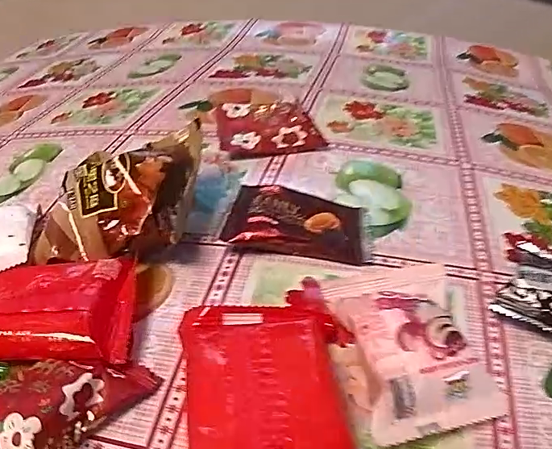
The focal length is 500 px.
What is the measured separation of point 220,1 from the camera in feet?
4.21

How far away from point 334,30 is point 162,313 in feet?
1.67

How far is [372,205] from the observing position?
281mm

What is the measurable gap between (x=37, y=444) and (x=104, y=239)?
0.366 ft

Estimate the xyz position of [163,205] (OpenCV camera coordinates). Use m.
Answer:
(-0.053, -0.010, 0.231)

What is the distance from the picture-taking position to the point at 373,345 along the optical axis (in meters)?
0.17

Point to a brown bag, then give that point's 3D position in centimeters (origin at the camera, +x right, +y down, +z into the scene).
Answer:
(122, 196), at (-7.3, -1.6, 22.8)

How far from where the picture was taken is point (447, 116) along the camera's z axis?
403mm

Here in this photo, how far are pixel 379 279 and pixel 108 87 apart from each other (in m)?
0.39

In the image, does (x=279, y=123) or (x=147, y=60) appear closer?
(x=279, y=123)

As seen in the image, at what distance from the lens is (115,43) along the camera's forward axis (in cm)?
62.6

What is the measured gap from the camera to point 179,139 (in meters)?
0.27

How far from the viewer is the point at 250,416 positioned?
0.15 m

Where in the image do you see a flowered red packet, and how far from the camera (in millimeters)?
(49,413), 143 millimeters

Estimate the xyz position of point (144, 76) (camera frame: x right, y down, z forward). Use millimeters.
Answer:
(-139, -158, 494)

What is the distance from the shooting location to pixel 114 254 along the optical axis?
0.749 feet

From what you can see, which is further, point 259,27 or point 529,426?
point 259,27

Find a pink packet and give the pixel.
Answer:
[420,357]

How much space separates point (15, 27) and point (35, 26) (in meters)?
0.09

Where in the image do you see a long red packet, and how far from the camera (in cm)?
(275, 430), 14.4 cm

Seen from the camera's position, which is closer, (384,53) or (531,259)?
(531,259)
